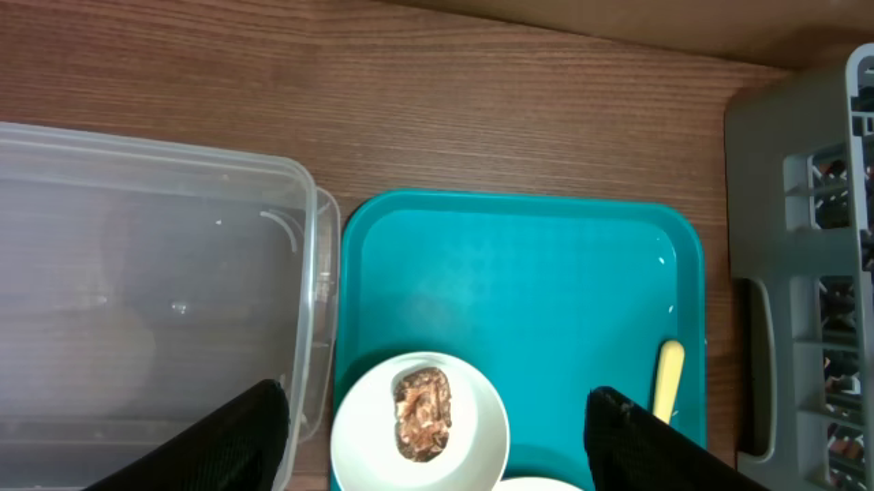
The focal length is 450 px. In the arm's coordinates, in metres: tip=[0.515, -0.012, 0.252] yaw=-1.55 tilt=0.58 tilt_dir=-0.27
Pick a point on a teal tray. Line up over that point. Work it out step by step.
Teal tray: pixel (544, 287)
Going straight down, the gripper lands at: (375, 319)
Error right in the picture ~ 0.137 m
Error up in the picture ~ 0.026 m
Picture right, in the arm's axes = (cos(yaw), sin(yaw)) = (cos(-1.55), sin(-1.55)) = (0.021, -1.000)
Picture up, in the arm's axes = (-sin(yaw), cos(yaw)) = (1.000, 0.021)
Move = error right * picture right + error up * picture up = 0.137 * (0.021, -1.000) + 0.026 * (1.000, 0.021) = (0.029, -0.136) m
Target = tip + move = (0.515, -0.012) + (0.029, -0.136) = (0.544, -0.148) m
Length of the move = sqrt(0.029**2 + (-0.136)**2) = 0.139 m
Lined up to begin with (within 0.02 m)? 0.139 >= 0.02, so no
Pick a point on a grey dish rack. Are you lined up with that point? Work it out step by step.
Grey dish rack: pixel (799, 128)
Going straight down, the gripper lands at: (375, 319)
Error right in the picture ~ 0.320 m
Error up in the picture ~ 0.150 m
Picture right, in the arm's axes = (cos(yaw), sin(yaw)) = (cos(-1.55), sin(-1.55)) = (0.021, -1.000)
Picture up, in the arm's axes = (-sin(yaw), cos(yaw)) = (1.000, 0.021)
Move = error right * picture right + error up * picture up = 0.320 * (0.021, -1.000) + 0.150 * (1.000, 0.021) = (0.157, -0.317) m
Target = tip + move = (0.515, -0.012) + (0.157, -0.317) = (0.672, -0.329) m
Length of the move = sqrt(0.157**2 + (-0.317)**2) = 0.354 m
Lined up (within 0.02 m)? 0.354 >= 0.02, so no
